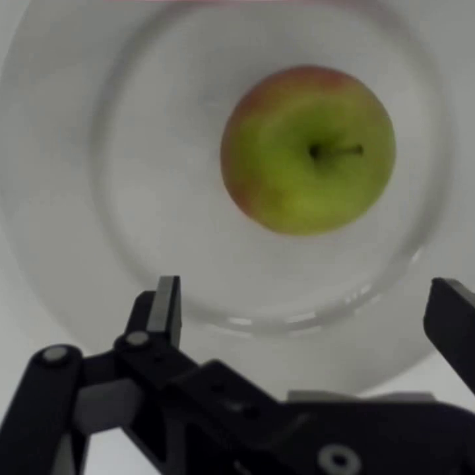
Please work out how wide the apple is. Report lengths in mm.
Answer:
73 mm
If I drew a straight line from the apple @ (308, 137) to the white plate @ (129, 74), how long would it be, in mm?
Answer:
87 mm
